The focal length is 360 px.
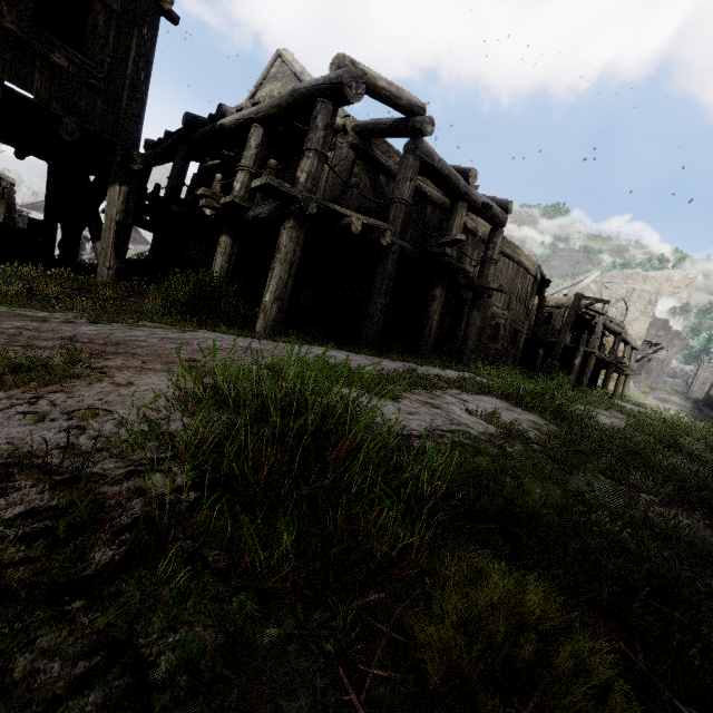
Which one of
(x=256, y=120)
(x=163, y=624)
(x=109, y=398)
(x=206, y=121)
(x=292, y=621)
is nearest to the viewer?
(x=163, y=624)

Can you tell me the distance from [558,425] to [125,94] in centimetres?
937

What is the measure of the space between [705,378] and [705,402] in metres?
6.20

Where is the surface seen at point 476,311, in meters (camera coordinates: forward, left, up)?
(11.09, -3.72, 1.40)

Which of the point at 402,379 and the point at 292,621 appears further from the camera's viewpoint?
the point at 402,379

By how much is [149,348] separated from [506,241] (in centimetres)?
1625

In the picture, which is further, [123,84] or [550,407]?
[123,84]

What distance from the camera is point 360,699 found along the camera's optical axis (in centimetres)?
114

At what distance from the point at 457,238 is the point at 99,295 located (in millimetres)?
7059

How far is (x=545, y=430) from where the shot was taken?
464 cm

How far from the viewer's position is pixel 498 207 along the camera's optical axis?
10531mm

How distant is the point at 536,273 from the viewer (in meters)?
18.9

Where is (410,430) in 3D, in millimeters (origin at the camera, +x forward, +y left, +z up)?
(3012, -456, -626)

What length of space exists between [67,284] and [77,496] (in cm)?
681

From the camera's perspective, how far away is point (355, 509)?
5.73 ft

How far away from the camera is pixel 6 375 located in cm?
222

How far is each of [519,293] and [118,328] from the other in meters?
18.2

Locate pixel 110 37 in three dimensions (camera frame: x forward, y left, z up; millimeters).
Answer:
(6254, 4309, 5599)

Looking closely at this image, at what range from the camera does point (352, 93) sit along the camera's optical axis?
6.07 metres

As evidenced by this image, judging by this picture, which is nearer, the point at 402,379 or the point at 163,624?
the point at 163,624

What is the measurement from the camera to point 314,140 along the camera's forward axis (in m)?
6.20

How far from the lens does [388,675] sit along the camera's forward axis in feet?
4.02

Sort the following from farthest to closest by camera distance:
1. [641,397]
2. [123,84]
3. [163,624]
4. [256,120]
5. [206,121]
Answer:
[641,397] > [206,121] > [256,120] > [123,84] > [163,624]
